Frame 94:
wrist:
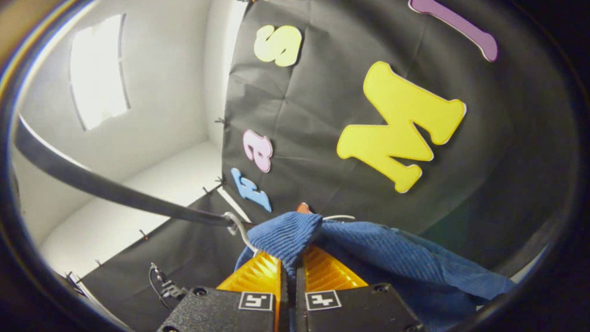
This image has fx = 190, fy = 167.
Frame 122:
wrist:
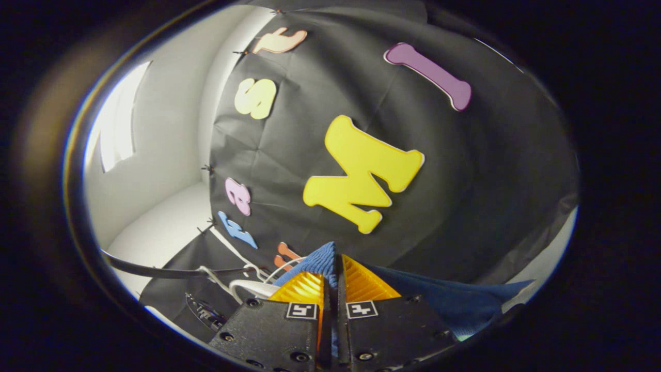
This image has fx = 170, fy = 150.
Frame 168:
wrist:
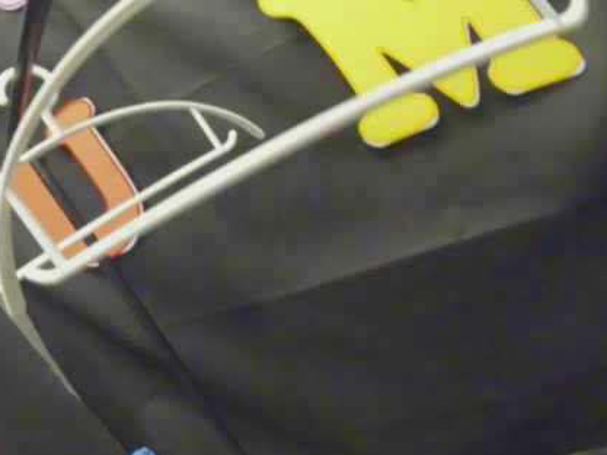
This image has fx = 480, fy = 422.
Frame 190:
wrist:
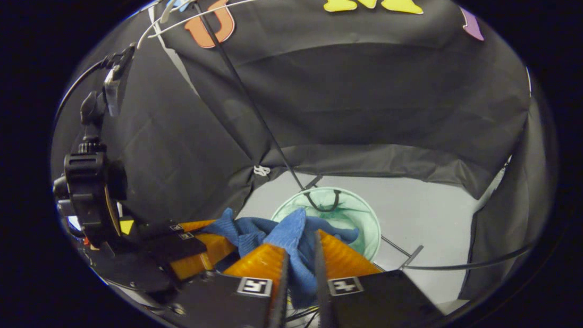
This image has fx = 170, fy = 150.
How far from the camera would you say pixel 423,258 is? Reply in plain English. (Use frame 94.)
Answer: Estimated at 9.7 cm.
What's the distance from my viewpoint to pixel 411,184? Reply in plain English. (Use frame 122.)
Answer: 43.2 cm.
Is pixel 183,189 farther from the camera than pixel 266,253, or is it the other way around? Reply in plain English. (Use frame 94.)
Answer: Looks like pixel 183,189.
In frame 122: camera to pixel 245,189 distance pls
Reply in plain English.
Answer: Around 76.0 cm.
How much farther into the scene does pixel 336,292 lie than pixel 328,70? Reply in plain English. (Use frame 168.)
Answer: 10.1 cm, approximately.
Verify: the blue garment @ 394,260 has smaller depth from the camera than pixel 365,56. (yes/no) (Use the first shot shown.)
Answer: yes
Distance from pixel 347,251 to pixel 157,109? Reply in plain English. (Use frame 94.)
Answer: That's roughly 201.7 cm.
